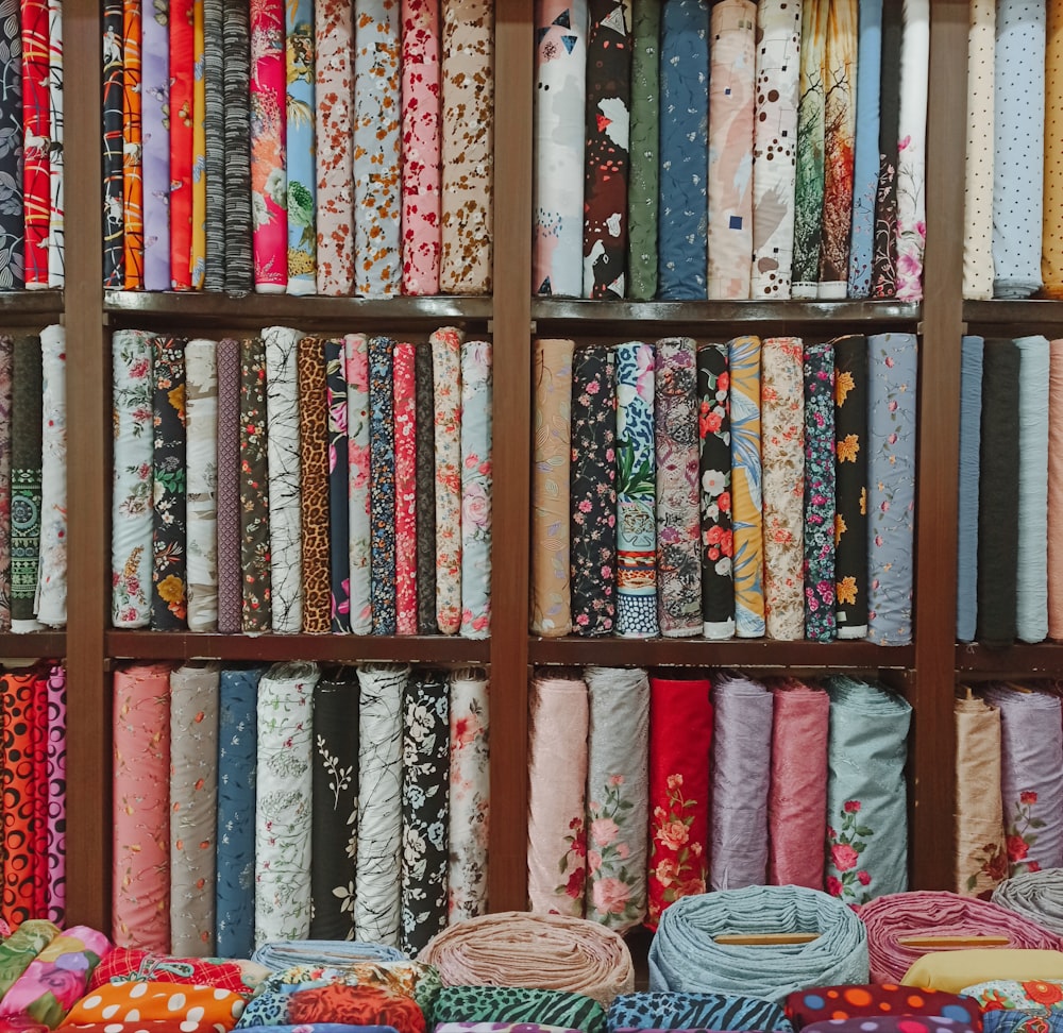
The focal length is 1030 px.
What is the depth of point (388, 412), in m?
2.44
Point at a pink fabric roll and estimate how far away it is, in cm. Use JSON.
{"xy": [404, 489], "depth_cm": 243.0}
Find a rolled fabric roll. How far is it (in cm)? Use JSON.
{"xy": [557, 795], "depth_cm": 241.6}
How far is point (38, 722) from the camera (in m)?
2.47
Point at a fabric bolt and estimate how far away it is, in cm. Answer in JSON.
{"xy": [891, 485], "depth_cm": 239.5}
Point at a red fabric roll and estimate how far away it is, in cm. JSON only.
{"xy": [678, 789], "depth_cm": 243.8}
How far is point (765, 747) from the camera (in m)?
2.44
